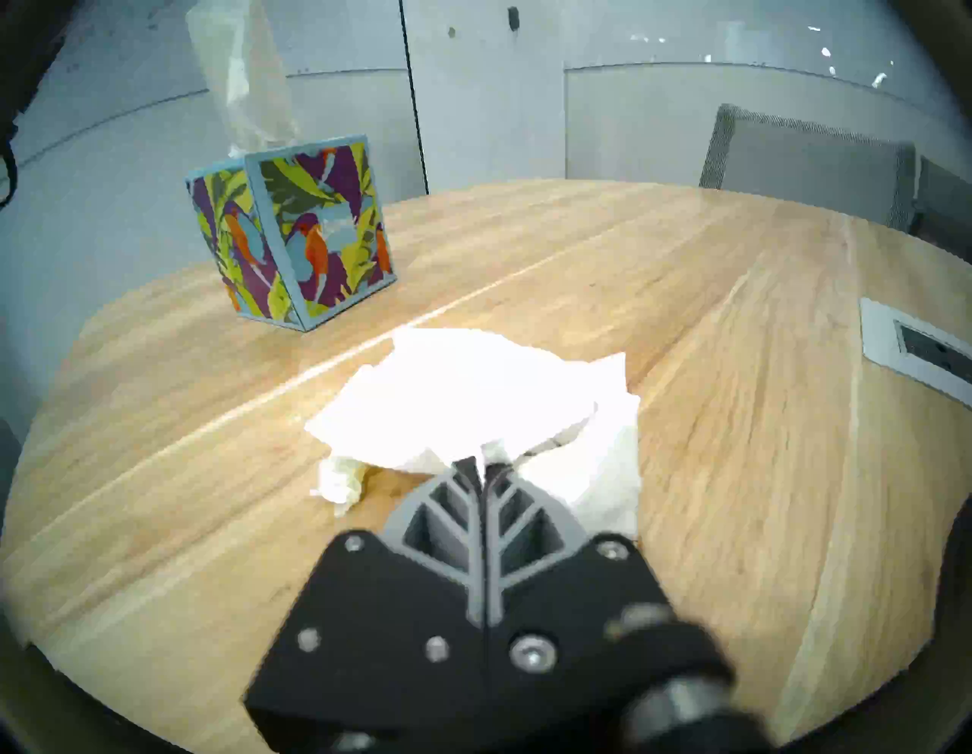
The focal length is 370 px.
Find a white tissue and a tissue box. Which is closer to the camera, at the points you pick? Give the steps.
White tissue: at (457, 393), depth ≈ 14.6 cm
Tissue box: at (291, 224), depth ≈ 24.7 cm
Depths: 14.6 < 24.7
Closer to the camera: white tissue
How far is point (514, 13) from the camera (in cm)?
178.8
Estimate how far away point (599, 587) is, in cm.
6.1
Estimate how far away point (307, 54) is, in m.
1.459
